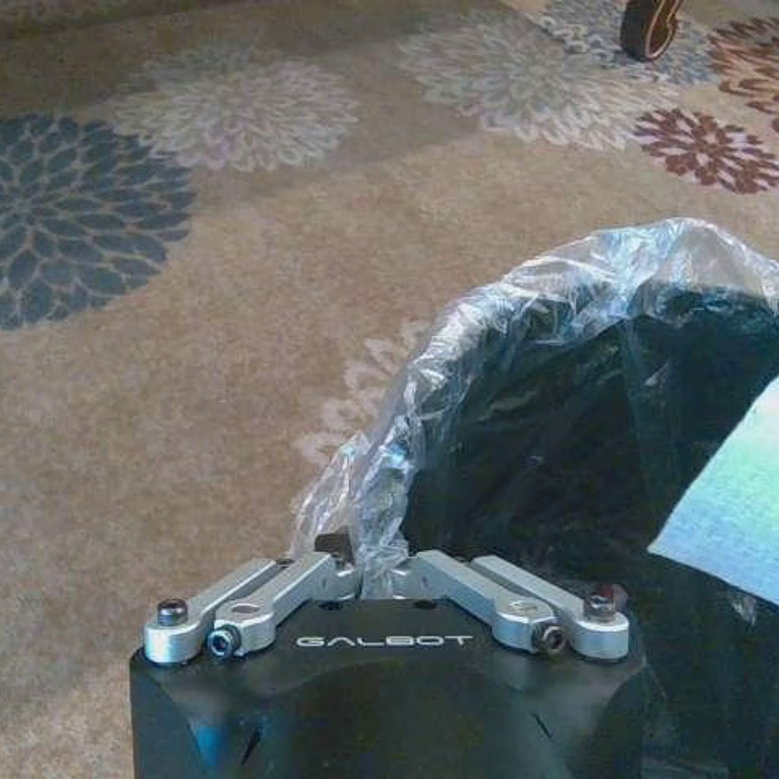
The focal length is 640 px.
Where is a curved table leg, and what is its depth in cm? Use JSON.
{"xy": [661, 25], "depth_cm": 105.4}
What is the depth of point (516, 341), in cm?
20.6
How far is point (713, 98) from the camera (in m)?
1.042
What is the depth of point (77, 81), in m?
0.884
